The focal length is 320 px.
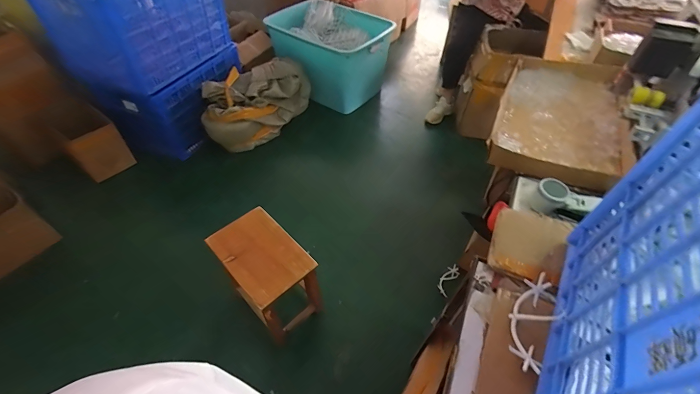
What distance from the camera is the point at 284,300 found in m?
1.097

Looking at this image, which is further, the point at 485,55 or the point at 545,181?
the point at 485,55

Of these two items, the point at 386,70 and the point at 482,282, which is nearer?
the point at 482,282

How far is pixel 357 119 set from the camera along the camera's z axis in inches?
78.10

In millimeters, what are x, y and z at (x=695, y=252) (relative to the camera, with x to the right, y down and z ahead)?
(301, 48, 280)

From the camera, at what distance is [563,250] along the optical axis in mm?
568

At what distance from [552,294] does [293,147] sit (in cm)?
157.3

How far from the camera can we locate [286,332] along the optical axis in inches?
43.01

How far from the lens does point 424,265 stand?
1.281m

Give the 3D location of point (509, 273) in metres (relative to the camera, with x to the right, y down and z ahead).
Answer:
(0.278, 0.134, 0.561)

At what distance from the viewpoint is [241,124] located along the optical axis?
1606 mm

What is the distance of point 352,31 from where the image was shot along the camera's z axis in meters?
1.832

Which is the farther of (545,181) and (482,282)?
(545,181)

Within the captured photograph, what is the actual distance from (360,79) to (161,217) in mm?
1329

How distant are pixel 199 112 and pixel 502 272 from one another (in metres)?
1.554

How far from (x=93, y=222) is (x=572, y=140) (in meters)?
1.972

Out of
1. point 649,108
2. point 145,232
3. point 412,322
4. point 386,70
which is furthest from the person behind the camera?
point 386,70

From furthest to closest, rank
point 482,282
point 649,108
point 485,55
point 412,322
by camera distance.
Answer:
point 485,55, point 412,322, point 649,108, point 482,282

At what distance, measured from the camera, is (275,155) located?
1857 mm

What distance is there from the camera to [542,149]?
779 millimetres

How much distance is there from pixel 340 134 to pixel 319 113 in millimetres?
174

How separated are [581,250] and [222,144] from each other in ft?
5.275

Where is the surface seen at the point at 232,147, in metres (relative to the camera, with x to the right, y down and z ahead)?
(-0.624, -0.263, 1.699)
